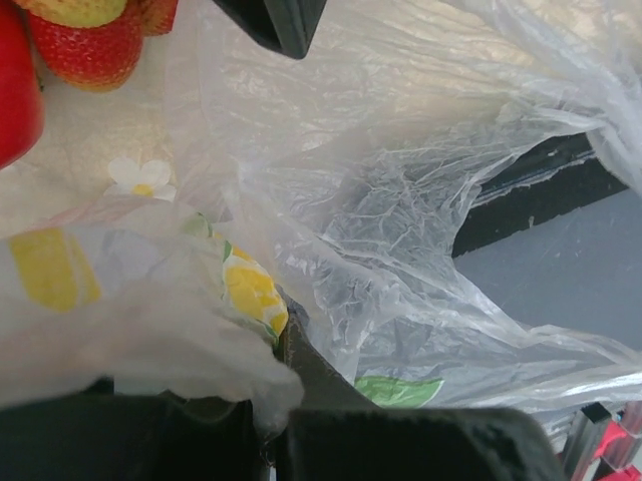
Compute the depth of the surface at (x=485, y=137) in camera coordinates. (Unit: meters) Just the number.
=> 0.302
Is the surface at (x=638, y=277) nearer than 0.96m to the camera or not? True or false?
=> true
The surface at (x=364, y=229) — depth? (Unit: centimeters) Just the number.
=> 29.8
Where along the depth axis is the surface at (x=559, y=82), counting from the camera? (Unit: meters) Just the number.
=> 0.302
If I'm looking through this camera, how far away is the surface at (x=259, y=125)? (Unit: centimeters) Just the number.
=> 24.2
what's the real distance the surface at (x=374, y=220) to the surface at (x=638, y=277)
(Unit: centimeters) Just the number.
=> 35.8
